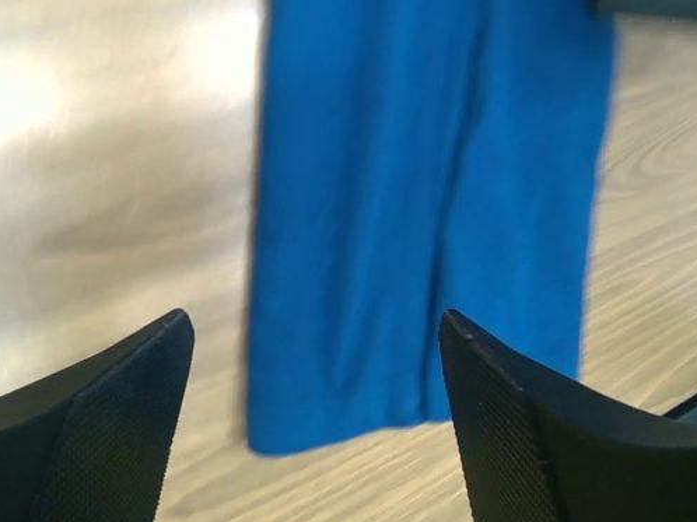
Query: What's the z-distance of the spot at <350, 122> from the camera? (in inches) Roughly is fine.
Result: 10 inches
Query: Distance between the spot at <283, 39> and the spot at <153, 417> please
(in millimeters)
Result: 173 millimeters
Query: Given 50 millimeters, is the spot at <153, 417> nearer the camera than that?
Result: no
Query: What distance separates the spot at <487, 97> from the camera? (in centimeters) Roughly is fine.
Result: 28 centimeters
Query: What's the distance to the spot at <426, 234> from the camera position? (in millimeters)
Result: 283 millimeters
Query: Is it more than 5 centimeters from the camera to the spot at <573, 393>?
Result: yes
